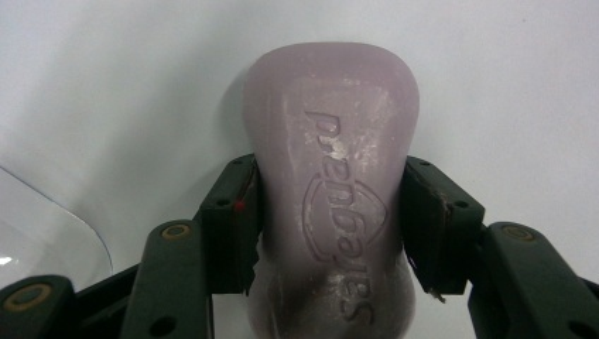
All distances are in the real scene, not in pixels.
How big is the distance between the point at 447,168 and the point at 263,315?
82mm

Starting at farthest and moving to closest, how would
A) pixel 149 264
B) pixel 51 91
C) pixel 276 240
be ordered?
1. pixel 51 91
2. pixel 276 240
3. pixel 149 264

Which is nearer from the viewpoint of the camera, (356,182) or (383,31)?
(356,182)

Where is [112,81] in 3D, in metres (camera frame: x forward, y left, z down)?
(0.105, 0.065, -0.031)

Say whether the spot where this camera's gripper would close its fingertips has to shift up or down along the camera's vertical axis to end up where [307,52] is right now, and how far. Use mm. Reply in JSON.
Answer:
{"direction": "up", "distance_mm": 33}

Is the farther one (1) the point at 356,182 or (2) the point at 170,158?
(2) the point at 170,158

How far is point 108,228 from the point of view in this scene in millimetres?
110

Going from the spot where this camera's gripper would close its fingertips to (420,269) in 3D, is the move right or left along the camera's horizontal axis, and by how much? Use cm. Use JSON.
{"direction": "right", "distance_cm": 2.2}

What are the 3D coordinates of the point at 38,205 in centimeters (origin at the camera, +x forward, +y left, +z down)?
(10.7, 9.2, 1.3)

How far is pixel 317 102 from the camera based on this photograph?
7.6 cm

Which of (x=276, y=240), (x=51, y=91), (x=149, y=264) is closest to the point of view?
(x=149, y=264)

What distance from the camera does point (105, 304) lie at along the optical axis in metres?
0.062

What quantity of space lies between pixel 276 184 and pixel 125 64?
7.2cm

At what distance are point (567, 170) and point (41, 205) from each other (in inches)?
7.64

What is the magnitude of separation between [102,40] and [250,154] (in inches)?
2.50

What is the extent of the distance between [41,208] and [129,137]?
0.131 ft

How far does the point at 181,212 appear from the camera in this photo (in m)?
0.111

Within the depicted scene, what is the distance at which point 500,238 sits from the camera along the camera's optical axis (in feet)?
0.209

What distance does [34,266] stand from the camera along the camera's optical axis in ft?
0.358

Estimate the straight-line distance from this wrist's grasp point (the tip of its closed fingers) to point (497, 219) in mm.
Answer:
69

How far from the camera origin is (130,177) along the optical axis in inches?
4.28

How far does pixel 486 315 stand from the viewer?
0.214 ft

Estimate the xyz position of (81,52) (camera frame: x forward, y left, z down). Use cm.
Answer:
(10.4, 7.5, -4.0)

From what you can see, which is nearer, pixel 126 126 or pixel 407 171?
pixel 407 171

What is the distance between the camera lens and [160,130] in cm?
10.8

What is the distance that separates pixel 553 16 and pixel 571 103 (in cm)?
3.3

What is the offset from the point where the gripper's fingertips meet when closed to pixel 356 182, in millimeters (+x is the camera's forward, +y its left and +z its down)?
(-36, -4, 1)
